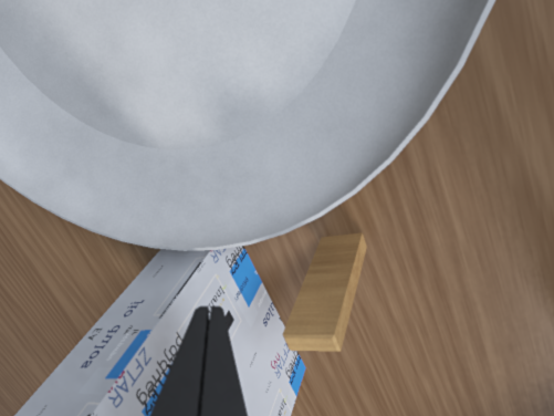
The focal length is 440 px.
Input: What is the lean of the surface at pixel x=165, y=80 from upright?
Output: 90°
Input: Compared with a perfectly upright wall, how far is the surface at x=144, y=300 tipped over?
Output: 0°
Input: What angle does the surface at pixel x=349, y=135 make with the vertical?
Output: 57°
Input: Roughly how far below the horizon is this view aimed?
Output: 53°
